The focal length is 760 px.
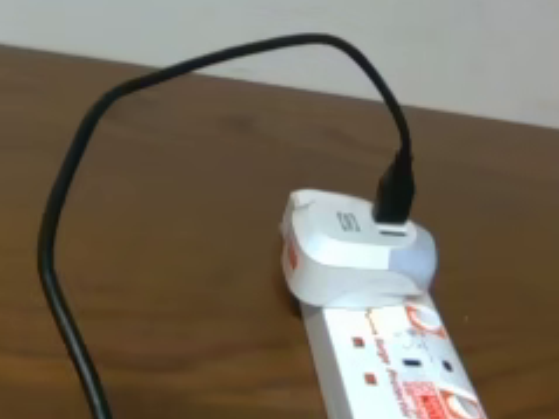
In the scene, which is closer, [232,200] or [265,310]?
[265,310]

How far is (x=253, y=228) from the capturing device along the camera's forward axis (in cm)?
44.0

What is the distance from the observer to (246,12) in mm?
600

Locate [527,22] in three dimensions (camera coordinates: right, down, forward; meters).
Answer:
(0.205, -0.156, 0.638)

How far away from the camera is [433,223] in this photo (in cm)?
48.7

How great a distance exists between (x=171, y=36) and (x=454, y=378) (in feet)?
1.245

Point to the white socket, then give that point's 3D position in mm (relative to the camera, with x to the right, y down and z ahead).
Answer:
(415, 403), at (54, 78, 309)

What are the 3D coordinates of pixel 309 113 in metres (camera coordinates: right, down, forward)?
(0.023, -0.075, 0.591)

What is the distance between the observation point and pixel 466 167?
56.9 centimetres

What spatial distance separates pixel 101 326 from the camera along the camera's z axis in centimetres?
34.7

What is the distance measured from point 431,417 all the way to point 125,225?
19.8cm

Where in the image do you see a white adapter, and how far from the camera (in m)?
(349, 242), 0.345 m

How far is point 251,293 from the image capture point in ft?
1.277

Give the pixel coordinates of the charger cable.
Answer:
(57, 298)

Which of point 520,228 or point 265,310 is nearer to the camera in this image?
point 265,310

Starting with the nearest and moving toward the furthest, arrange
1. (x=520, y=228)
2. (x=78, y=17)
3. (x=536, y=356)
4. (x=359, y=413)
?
(x=359, y=413), (x=536, y=356), (x=520, y=228), (x=78, y=17)

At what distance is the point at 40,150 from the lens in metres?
0.468

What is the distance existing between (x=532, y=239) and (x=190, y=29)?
0.303 metres

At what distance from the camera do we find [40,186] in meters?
0.435

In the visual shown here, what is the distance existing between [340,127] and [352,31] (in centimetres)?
9.3
